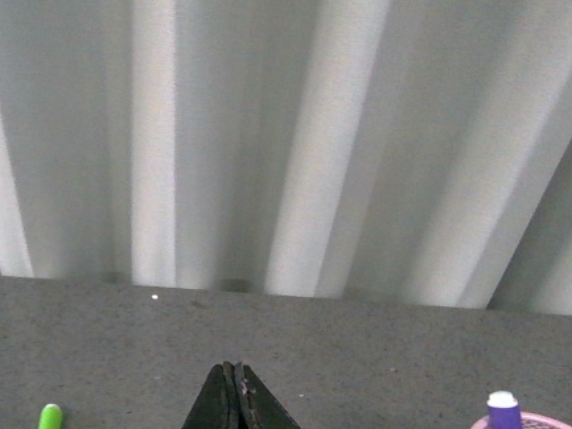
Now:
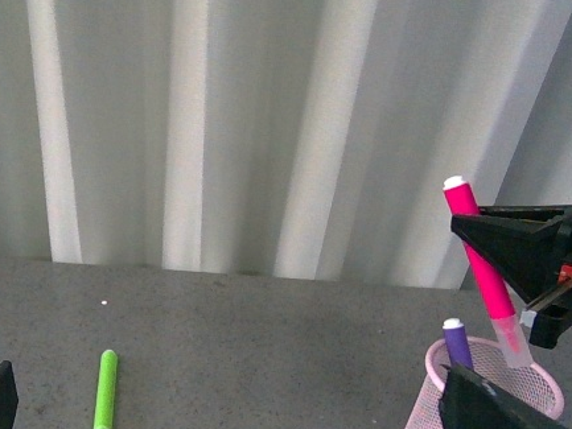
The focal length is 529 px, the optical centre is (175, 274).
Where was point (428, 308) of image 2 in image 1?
[451, 335]
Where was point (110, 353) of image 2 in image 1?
[52, 408]
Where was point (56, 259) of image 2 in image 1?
[2, 272]
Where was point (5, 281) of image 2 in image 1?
out of view
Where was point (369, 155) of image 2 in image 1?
[383, 149]
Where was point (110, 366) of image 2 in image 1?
out of view
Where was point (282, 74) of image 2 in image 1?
[275, 46]
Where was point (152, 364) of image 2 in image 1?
[107, 422]
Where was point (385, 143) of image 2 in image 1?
[403, 134]
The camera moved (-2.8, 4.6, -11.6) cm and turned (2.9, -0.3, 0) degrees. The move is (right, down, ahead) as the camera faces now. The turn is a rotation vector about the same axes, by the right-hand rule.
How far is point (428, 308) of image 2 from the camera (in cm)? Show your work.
In image 1: (451, 335)
Lens distortion: small
Without the rotation = (451, 335) rotated by (-2.9, 0.3, 0) degrees = (457, 363)
Disparity in y = 363 - 308 = 55 px
Pixels from centre = 363 - 274 = 89 px
Depth = (focal length × move down - pixels from centre × move ahead) / disparity = (529 × 4.6 - 89 × (-11.6)) / 55 = (2433.4 - (-1032.4)) / 55 = 3465.8 / 55 = 63.0 cm
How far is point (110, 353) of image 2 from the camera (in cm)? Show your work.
In image 1: (52, 408)
Lens distortion: small
Without the rotation = (52, 408) rotated by (-2.9, 0.3, 0) degrees = (53, 437)
Disparity in y = 437 - 353 = 84 px
Pixels from centre = 437 - 274 = 163 px
Depth = (focal length × move down - pixels from centre × move ahead) / disparity = (529 × 4.6 - 163 × (-11.6)) / 84 = (2433.4 - (-1890.8)) / 84 = 4324.2 / 84 = 51.5 cm
